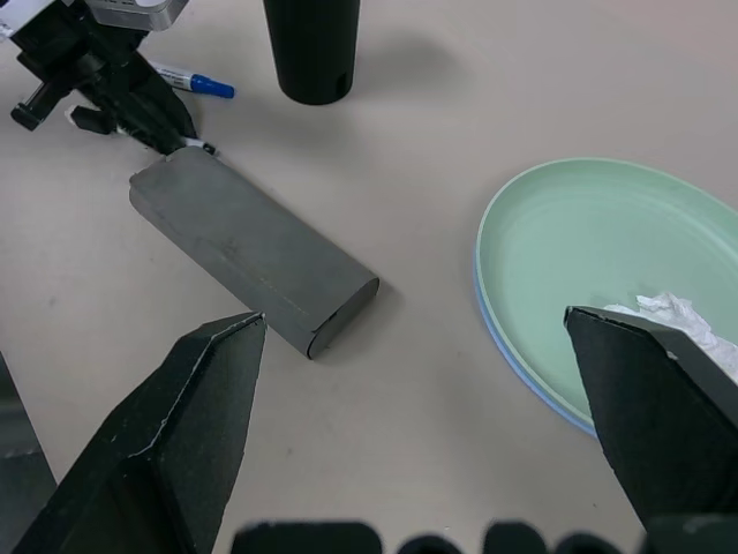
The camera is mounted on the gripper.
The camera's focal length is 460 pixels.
range to the point at 572,498 (meters): 0.078
the point at 494,468 range from camera (meters): 0.080
the point at 144,215 z distance from camera (meters): 0.097
distance from the point at 332,290 to the point at 524,485 (meters): 0.048
the point at 572,498 distance from the point at 144,215 (meters): 0.100
the point at 332,290 distance from viewpoint (meters): 0.081
3D dist the point at 494,468 to the point at 143,376 (meters): 0.067
